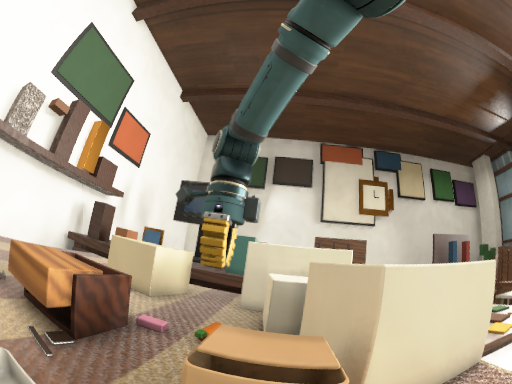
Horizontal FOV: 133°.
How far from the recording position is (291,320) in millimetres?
357

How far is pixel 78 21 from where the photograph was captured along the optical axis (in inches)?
40.31

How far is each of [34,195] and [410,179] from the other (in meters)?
5.362

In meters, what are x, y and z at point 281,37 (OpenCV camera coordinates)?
(0.033, -0.197, 0.233)

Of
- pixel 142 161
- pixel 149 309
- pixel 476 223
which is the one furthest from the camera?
pixel 476 223

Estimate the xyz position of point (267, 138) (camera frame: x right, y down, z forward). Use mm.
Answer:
(228, -1062, 4297)

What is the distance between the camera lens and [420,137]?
3225 mm

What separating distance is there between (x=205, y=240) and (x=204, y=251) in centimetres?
1.7

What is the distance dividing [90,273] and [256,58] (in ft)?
9.320

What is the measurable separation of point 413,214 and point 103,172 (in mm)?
4801

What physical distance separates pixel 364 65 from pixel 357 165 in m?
2.047

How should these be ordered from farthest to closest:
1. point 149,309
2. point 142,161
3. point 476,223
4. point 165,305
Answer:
point 476,223, point 142,161, point 165,305, point 149,309

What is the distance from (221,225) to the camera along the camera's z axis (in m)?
0.316

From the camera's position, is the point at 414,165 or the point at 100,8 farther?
the point at 414,165

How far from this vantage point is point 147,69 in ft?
7.176

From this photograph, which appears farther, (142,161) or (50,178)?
(142,161)

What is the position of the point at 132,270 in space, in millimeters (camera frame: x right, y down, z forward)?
(-350, 222, 532)

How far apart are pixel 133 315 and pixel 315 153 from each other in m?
4.117

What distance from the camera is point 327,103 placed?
285.5 cm

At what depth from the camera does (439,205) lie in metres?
3.456

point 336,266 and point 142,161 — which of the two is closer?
point 336,266

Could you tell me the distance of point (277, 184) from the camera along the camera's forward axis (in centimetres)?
394.5

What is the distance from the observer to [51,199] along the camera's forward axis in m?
1.214
